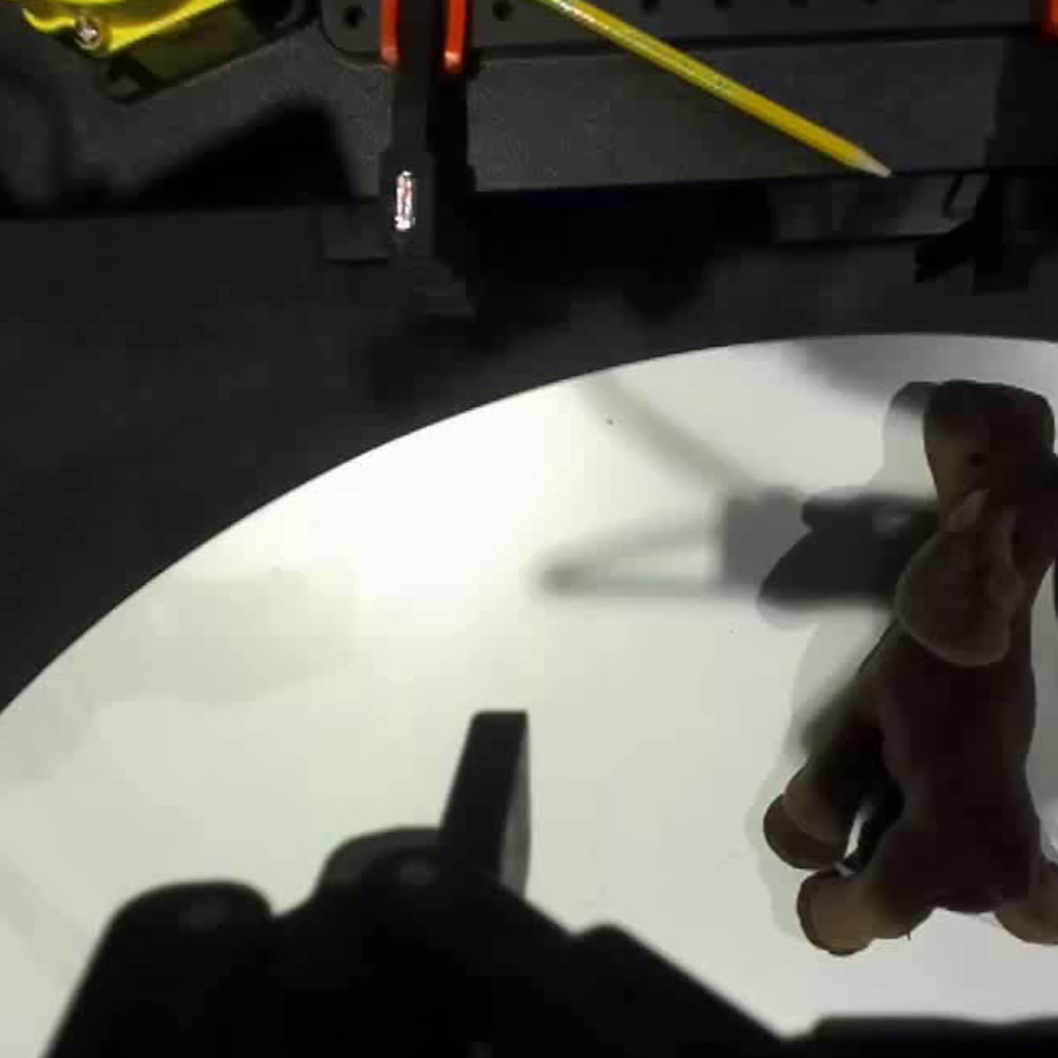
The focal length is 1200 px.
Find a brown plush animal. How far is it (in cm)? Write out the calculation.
Location: (931, 720)
Opposite edges: (915, 924), (1046, 402)
Apparent span = √((1046 − 915)² + (924 − 402)²) = 538 px
Real span ≈ 19.2 cm
Distance = focal length × real span ÷ apparent span = 1200 × 19.2 ÷ 538 = 42.8 cm
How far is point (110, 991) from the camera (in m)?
0.097
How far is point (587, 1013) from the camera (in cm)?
8.9
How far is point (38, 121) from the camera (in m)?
0.429
